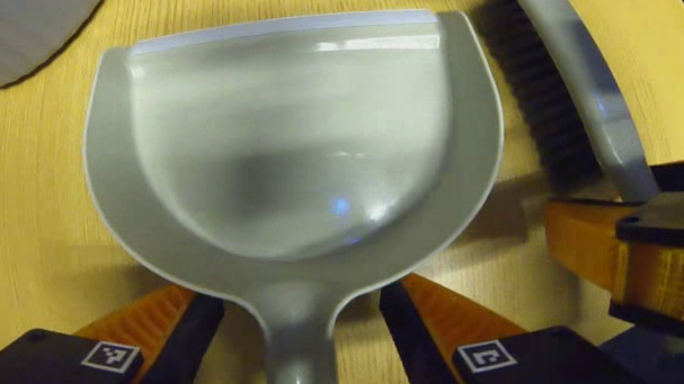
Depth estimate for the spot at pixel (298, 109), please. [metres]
Depth: 0.145 metres.
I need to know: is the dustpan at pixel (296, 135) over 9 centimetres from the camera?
Yes
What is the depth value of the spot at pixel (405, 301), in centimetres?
Roughly 11.8 centimetres from the viewpoint.
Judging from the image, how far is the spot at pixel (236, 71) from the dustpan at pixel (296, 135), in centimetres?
Just about 4.2 centimetres.
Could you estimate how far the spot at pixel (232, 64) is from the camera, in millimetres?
That's 139 millimetres.
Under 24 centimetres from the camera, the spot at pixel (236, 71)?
Yes
